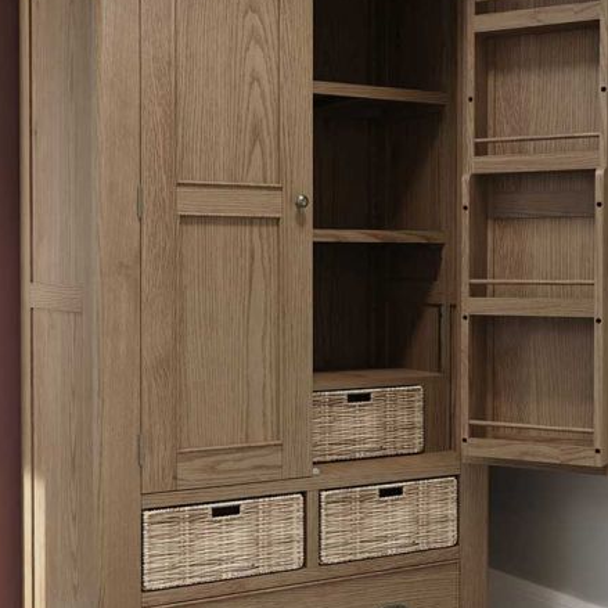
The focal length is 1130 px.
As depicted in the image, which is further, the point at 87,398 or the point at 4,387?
the point at 4,387

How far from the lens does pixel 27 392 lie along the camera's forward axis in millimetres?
3014

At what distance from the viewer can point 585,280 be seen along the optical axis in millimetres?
2914

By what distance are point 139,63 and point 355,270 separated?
3.72ft

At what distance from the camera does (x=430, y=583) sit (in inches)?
119

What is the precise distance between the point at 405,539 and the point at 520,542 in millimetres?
730

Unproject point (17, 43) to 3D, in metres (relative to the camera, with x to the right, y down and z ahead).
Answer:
(-0.78, -0.71, 3.06)

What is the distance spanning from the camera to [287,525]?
280 centimetres

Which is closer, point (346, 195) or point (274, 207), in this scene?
point (274, 207)

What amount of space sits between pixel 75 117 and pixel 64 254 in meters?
0.34

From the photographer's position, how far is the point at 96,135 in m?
2.53

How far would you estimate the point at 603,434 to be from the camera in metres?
2.83

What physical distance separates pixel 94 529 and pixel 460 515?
41.1 inches

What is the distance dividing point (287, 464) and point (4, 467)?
83 centimetres

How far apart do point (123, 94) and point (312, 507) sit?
1.11 m

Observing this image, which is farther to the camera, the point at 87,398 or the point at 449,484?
the point at 449,484

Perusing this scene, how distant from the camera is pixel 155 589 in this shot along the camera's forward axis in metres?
2.63

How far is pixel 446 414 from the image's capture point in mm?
3134

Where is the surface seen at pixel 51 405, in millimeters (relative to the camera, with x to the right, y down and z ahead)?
(-638, 256, 2840)

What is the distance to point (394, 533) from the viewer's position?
2969mm

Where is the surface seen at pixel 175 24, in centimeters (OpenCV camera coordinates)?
(-30, -65, 263)
